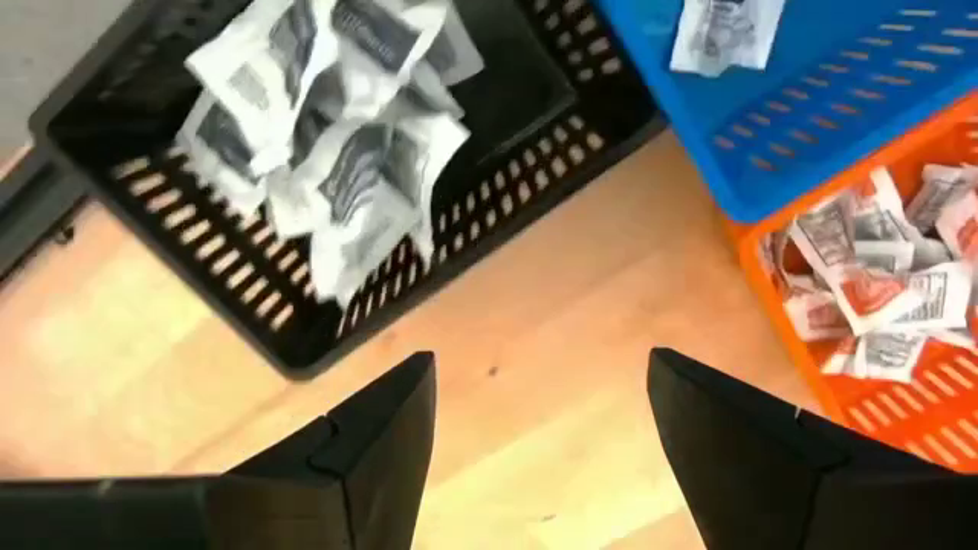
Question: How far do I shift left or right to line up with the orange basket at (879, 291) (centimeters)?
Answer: right 14.1

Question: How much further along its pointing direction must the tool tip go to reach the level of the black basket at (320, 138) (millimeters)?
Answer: 63

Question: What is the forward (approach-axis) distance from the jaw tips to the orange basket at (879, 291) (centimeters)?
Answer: 8.2

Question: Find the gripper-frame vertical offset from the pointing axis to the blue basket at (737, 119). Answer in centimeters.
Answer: up 4.9

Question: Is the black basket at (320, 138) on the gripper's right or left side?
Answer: left

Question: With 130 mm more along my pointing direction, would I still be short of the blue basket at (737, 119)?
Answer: no

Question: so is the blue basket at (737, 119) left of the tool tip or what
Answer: no

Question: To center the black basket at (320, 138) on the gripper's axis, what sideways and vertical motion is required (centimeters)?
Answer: left 6.4; up 4.4

